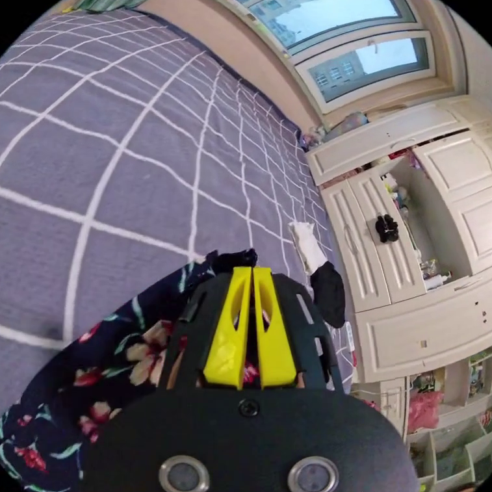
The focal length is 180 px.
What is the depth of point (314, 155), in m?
1.416
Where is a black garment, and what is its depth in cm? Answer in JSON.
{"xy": [326, 283], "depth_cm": 86.7}
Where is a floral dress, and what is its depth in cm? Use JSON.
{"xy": [105, 363], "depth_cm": 15.7}
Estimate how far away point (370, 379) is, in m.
0.929
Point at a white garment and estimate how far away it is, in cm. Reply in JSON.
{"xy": [311, 255], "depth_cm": 80.5}
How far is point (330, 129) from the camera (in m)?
1.363
